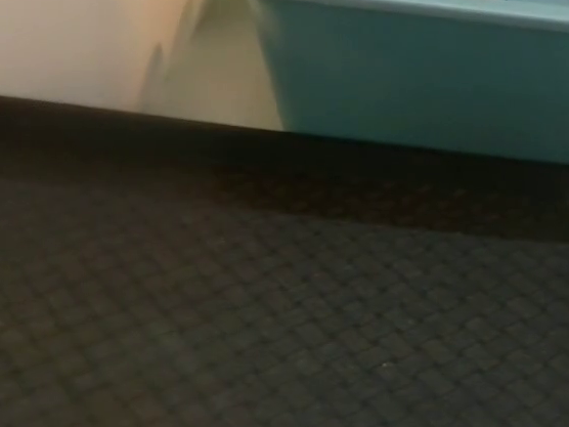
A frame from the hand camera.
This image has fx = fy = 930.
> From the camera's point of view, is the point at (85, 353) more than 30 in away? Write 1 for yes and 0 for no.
0
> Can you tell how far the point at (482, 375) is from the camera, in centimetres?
About 30.7 cm
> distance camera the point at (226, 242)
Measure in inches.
About 14.6 in
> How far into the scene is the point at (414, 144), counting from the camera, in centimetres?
About 40.3 cm
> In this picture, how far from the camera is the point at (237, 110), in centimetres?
About 45.7 cm
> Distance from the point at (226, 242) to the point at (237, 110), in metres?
About 0.106 m
